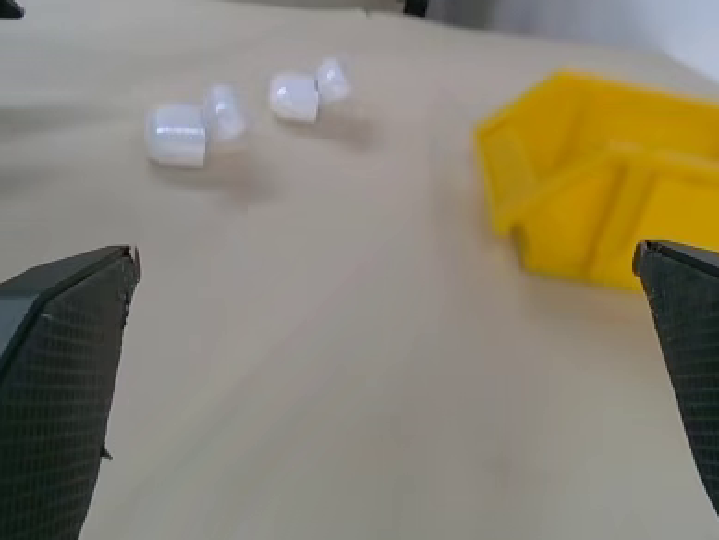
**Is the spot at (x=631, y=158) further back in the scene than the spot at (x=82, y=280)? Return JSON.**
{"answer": true}

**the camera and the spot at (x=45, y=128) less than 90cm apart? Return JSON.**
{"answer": true}

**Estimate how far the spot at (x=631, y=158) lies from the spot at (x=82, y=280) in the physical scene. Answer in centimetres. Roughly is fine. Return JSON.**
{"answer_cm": 30}

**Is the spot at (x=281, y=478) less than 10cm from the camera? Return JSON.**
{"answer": false}

